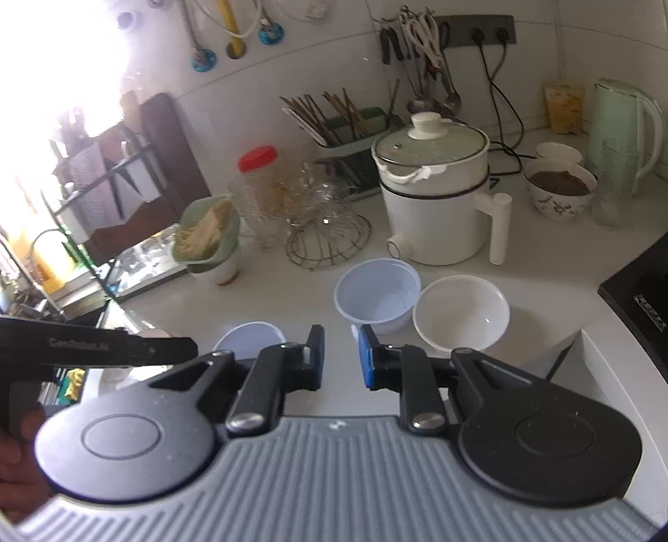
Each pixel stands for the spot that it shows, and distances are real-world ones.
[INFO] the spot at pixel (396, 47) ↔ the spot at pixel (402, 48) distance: 1.4 centimeters.
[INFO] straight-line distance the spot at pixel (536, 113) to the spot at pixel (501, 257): 66.8 centimeters.
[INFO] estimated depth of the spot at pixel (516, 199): 55.7 centimeters.
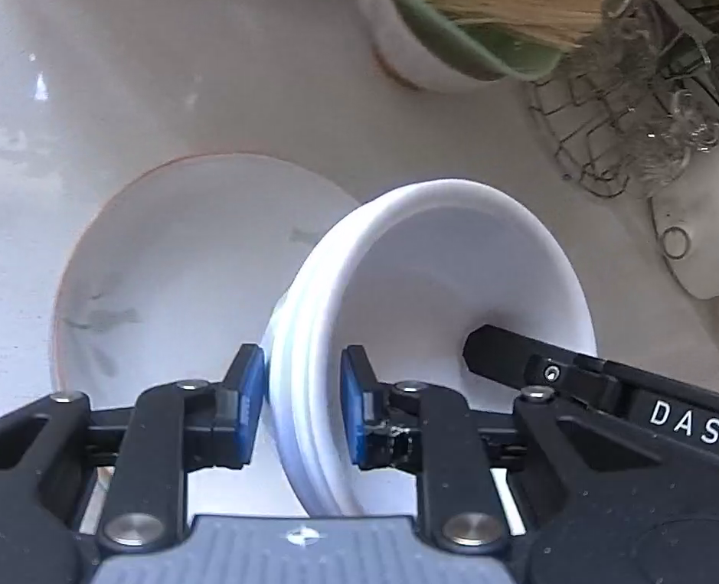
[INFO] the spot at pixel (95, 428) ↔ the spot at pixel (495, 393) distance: 15.3 centimeters.
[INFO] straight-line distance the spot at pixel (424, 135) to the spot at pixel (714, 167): 33.9 centimeters.
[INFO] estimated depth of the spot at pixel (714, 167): 51.1 centimeters.
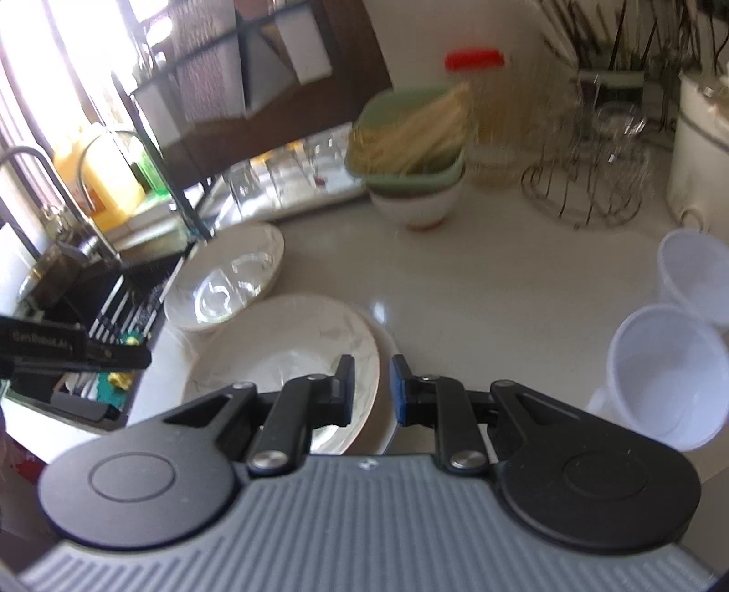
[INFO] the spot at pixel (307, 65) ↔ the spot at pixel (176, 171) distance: 31.1 centimeters.
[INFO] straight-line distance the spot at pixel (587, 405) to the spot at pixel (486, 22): 54.1 centimeters.
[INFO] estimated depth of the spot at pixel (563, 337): 25.9 centimeters.
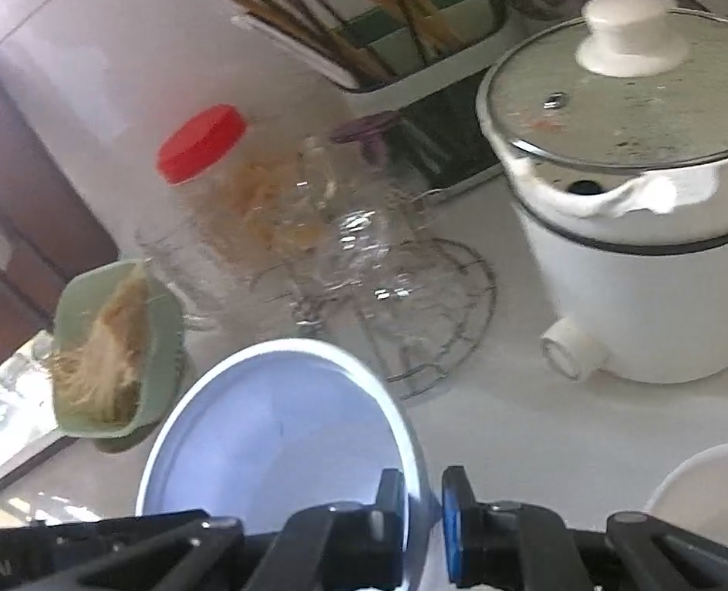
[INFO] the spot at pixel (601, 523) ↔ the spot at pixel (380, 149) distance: 32.0 centimeters.
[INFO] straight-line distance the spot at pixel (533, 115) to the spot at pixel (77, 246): 46.2 centimeters.
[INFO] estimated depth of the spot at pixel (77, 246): 53.0 centimeters.
